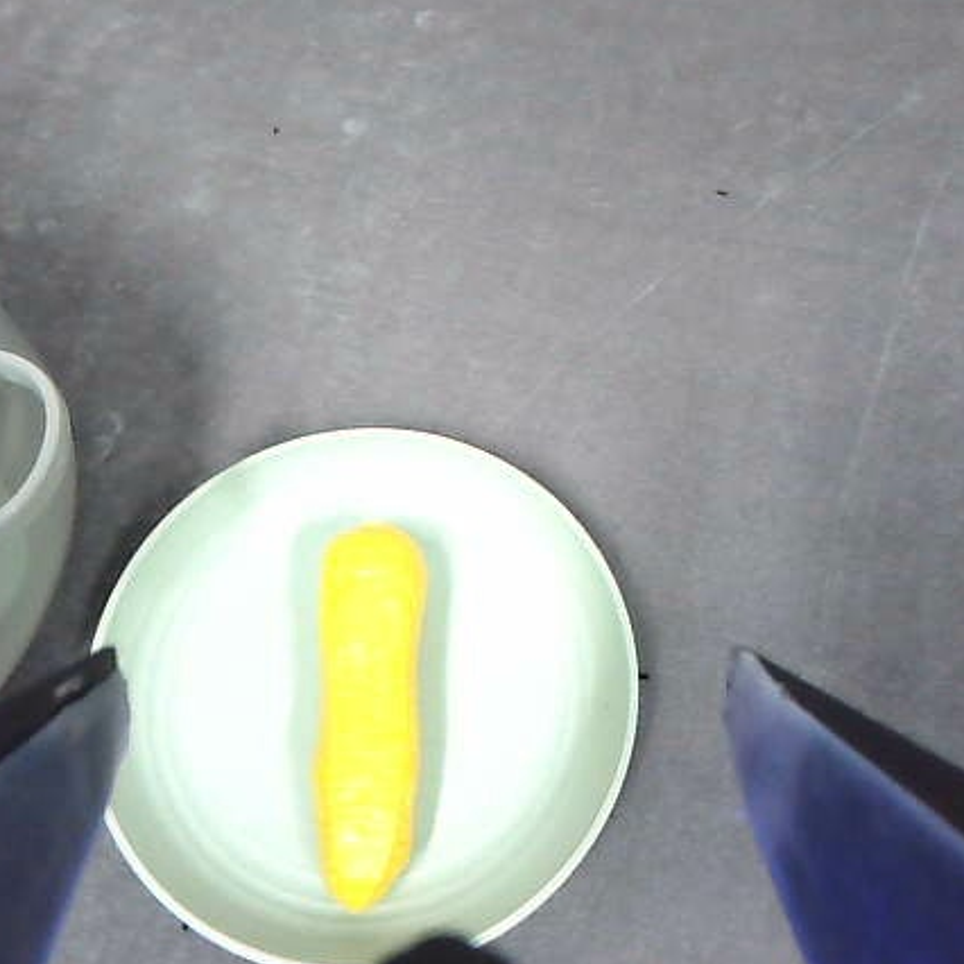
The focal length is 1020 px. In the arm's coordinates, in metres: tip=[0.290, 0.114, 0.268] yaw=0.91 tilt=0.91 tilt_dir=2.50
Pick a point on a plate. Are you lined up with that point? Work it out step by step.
Plate: pixel (528, 655)
Where the gripper would land if it went straight down: (428, 925)
Error right in the picture ≈ 0.038 m
Error up in the picture ≈ 0.095 m
Picture right, in the arm's axes = (cos(yaw), sin(yaw)) = (cos(0.91), sin(0.91)) = (0.614, 0.790)
Picture up, in the arm's axes = (-sin(yaw), cos(yaw)) = (-0.790, 0.614)
Move = error right × picture right + error up × picture up = 0.038 × (0.614, 0.790) + 0.095 × (-0.790, 0.614) = (-0.052, 0.088) m
Target = tip + move = (0.290, 0.114) + (-0.052, 0.088) = (0.238, 0.202) m
Length of the move = √((-0.052)² + 0.088²) = 0.102 m
Lined up (within 0.02 m)? 0.102 ≥ 0.02, so no
